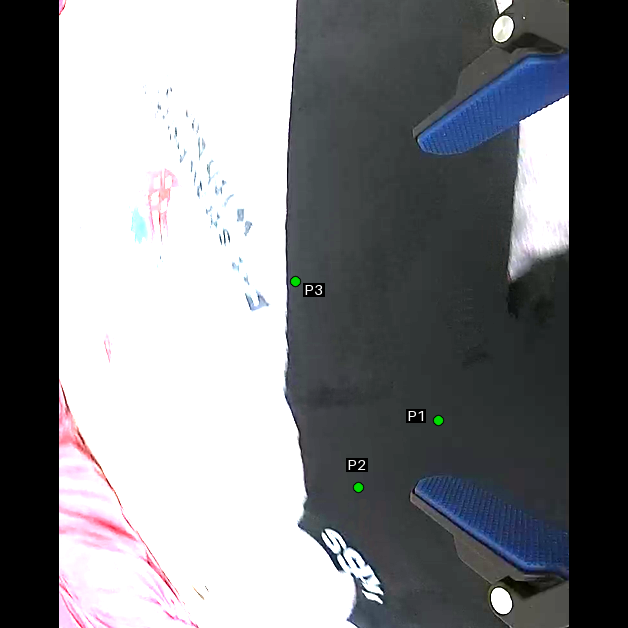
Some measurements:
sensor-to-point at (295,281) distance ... 10 inches.
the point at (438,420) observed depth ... 8 inches.
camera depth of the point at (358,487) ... 10 inches.
